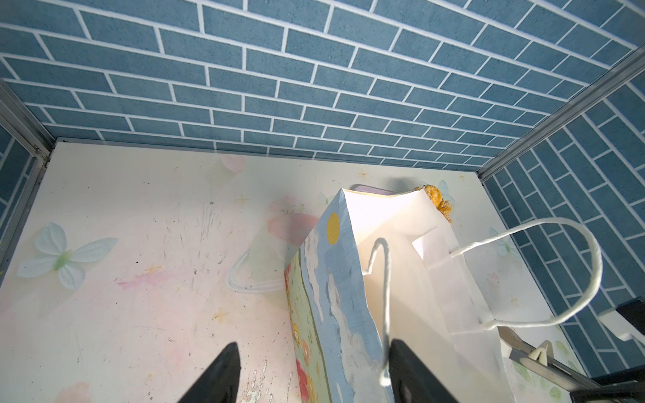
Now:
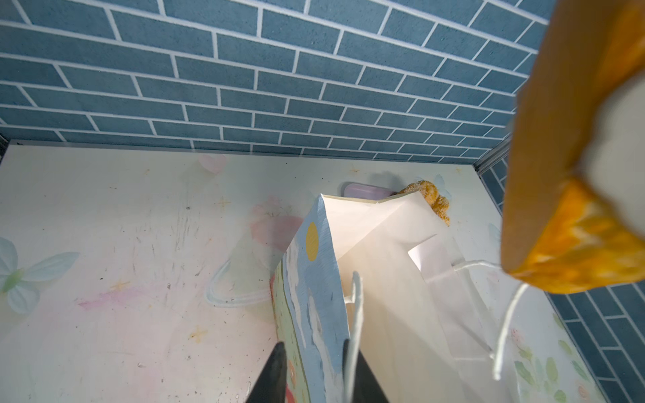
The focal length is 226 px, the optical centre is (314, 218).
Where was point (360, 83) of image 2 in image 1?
[371, 93]
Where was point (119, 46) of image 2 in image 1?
[162, 58]
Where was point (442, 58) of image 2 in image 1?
[447, 73]
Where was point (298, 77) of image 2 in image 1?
[315, 87]
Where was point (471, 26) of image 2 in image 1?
[473, 45]
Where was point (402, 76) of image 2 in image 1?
[410, 87]
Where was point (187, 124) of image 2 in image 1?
[213, 127]
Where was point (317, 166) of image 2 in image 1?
[328, 168]
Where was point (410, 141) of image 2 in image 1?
[415, 147]
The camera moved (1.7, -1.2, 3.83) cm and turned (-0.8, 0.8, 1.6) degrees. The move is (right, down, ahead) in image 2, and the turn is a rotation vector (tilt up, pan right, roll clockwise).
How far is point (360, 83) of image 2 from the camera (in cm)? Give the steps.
In image 1: (371, 93)
Lens distortion: small, but non-square pixels can throw off triangulation
Depth by eye ≈ 43.2 cm
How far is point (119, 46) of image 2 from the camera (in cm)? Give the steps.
In image 1: (162, 58)
Lens distortion: small, but non-square pixels can throw off triangulation
Depth by eye ≈ 31.8 cm
